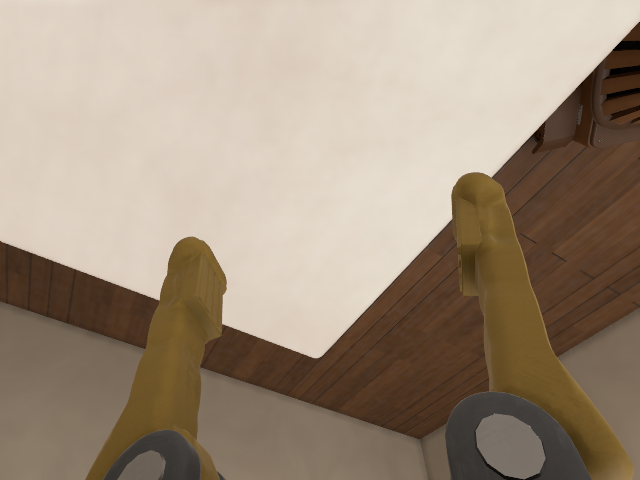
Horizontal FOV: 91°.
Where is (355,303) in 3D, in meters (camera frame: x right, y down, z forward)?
(0.051, 0.091, 0.454)

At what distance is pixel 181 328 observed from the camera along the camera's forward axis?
0.098m

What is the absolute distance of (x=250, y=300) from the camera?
45.7 centimetres

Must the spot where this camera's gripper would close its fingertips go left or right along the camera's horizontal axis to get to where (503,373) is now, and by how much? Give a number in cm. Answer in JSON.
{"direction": "right", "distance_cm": 3.1}

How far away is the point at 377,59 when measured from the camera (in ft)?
0.924

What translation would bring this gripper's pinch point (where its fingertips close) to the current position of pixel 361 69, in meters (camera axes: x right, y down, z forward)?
(0.034, -0.152, 0.151)

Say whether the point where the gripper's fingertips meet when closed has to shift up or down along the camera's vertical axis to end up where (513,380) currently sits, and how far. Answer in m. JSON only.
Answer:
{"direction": "down", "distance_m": 0.028}

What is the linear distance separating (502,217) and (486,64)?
25.3 centimetres

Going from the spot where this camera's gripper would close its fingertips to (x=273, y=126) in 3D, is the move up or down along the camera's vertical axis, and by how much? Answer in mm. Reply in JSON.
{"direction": "up", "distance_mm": 111}

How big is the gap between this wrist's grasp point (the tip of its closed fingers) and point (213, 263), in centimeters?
5.1

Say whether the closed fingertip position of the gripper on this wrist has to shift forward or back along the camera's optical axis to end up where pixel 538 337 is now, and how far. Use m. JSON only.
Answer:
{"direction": "back", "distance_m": 0.072}

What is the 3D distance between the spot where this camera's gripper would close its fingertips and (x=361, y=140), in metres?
0.215

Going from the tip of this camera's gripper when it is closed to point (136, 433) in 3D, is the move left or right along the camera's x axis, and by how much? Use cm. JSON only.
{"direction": "left", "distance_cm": 4.3}

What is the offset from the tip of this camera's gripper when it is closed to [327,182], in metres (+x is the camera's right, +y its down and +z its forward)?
(0.005, -0.061, 0.214)

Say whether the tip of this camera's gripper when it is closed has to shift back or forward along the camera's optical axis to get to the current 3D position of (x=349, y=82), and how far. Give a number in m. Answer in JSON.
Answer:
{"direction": "forward", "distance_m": 0.157}

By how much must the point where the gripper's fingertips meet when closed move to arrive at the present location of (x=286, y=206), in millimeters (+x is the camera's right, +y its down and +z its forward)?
(-42, -37, 232)

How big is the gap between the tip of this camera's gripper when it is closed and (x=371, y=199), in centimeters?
23.5

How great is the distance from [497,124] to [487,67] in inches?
2.16

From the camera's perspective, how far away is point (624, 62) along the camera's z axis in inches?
27.15

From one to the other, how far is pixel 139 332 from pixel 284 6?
1.800 m
